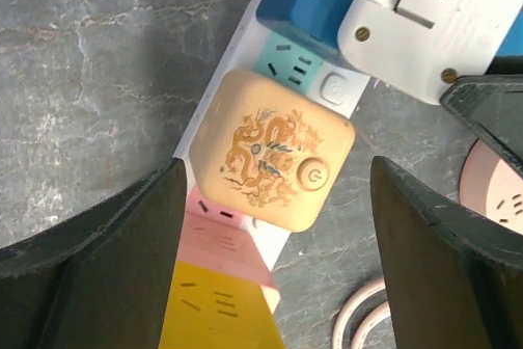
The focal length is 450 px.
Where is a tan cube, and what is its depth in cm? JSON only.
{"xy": [271, 148], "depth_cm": 18.6}
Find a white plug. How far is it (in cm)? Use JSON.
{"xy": [437, 2], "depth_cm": 16.4}
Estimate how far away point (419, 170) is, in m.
0.32
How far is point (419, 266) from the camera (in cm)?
9.8
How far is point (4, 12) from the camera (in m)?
0.23
